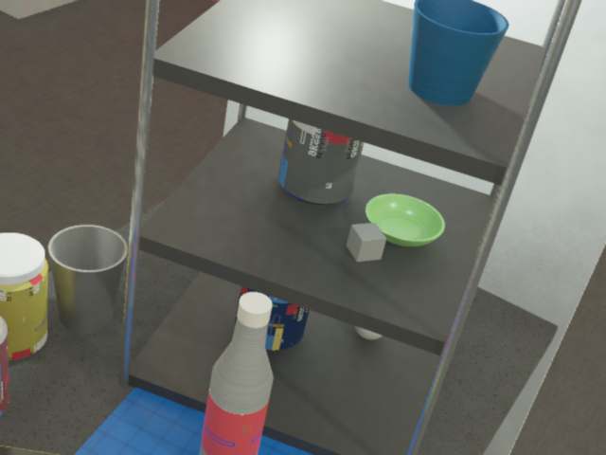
Compute the depth of the cup @ (451, 51) in camera coordinates.
A. 76.8 centimetres
B. 49.8 centimetres
C. 21.0 centimetres
D. 32.3 centimetres
A
What's the range from the camera to the bowl @ (405, 219)?
A. 187.4 centimetres
B. 99.5 centimetres
C. 664.0 centimetres
D. 352.7 centimetres
B
distance from the block @ (365, 242) to the bowl @ (405, 219)?
A. 10.2 centimetres
B. 6.1 centimetres
C. 3.6 centimetres
D. 17.2 centimetres
A
Has the spot at (149, 340) got more than 59 centimetres of space between it and the camera?
A. No
B. Yes
B
How far off is the spot at (84, 140) from whoever took this picture?
A. 270.2 centimetres
B. 131.6 centimetres
A
distance from camera to the block @ (365, 242)?
A. 145.0 centimetres
B. 231.1 centimetres
C. 368.3 centimetres
D. 91.0 centimetres
D
Is the spot at (313, 351) more remote from the camera than the spot at (355, 275)?
A. No
B. Yes
B
Distance of the spot at (15, 240) from the lens?
A. 61.9 centimetres
B. 38.5 centimetres
C. 24.0 centimetres
D. 99.4 centimetres
D
